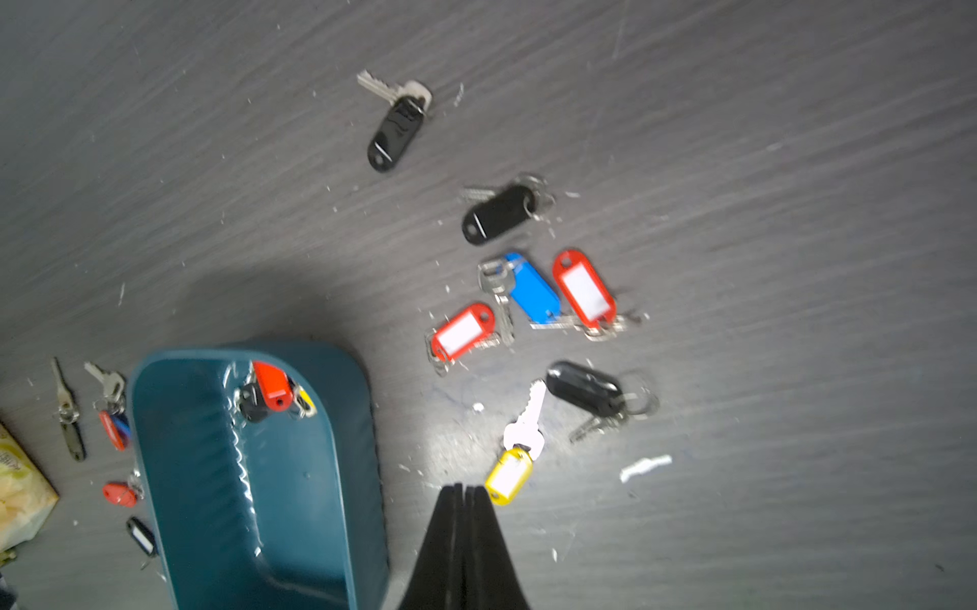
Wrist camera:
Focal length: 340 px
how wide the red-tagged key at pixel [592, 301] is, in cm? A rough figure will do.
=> 2
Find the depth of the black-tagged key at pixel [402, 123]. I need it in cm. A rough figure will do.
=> 22
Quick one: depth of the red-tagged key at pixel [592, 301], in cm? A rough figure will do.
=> 21
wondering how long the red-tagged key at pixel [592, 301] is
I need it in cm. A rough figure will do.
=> 5
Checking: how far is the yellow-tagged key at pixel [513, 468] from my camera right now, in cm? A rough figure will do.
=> 24
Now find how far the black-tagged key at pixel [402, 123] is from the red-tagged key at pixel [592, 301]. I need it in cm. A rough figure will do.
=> 16
